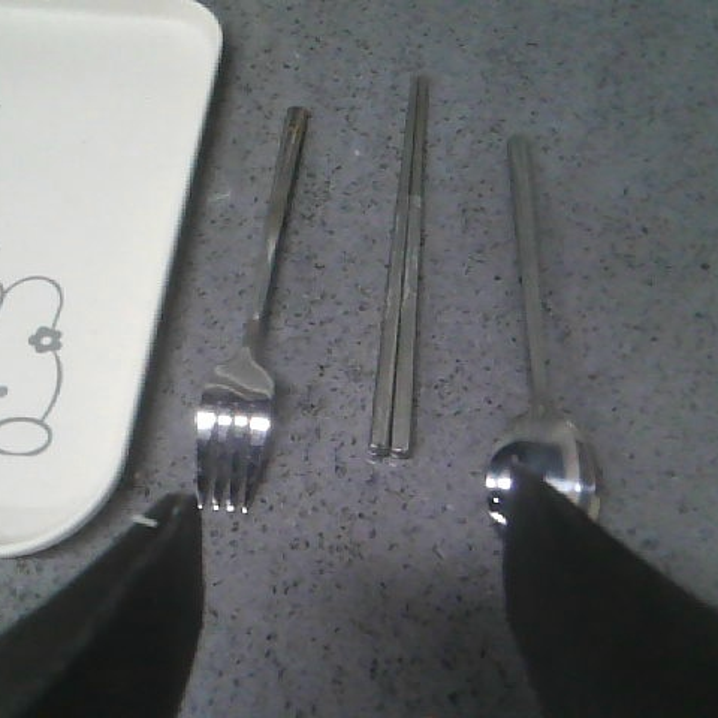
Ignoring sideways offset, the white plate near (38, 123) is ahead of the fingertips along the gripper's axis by 24.0 cm.
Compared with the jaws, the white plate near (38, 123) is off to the left.
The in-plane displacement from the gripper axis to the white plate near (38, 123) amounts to 13.9 cm left and 4.6 cm up.
